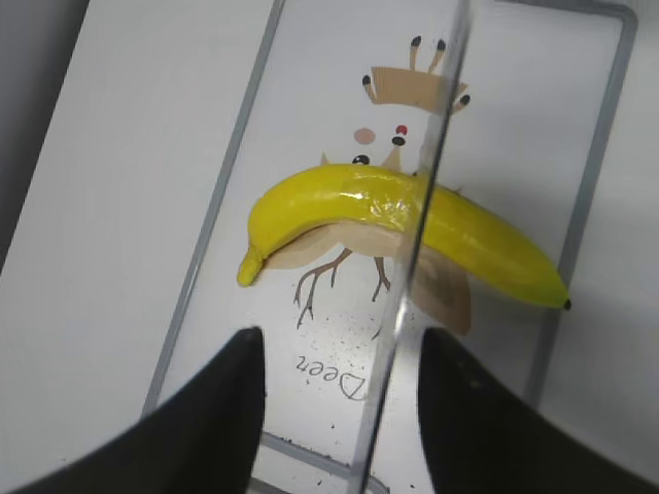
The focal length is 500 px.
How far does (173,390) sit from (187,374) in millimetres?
14

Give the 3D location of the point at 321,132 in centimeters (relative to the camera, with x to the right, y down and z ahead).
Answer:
(-0.7, -6.2, 31.6)

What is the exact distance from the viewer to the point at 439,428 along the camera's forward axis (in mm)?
111

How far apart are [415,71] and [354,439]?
222 millimetres

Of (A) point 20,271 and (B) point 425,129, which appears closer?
(B) point 425,129

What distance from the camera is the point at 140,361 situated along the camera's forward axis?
0.336 m

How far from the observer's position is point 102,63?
363mm

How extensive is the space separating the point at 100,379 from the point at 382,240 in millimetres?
213

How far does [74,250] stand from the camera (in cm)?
35.5

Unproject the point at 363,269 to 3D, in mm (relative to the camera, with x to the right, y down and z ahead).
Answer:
(19, 23, 303)

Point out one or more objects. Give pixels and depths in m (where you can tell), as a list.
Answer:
- thin blade (421,206)
- banana (340,201): 0.275 m

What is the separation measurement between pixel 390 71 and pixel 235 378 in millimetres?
251

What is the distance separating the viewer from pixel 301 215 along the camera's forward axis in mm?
281

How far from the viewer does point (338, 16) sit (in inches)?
12.60

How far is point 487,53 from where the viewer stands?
29.7 centimetres

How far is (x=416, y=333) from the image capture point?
29.3 centimetres

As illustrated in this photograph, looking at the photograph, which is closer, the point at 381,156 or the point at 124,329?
the point at 381,156

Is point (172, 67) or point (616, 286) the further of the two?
point (172, 67)
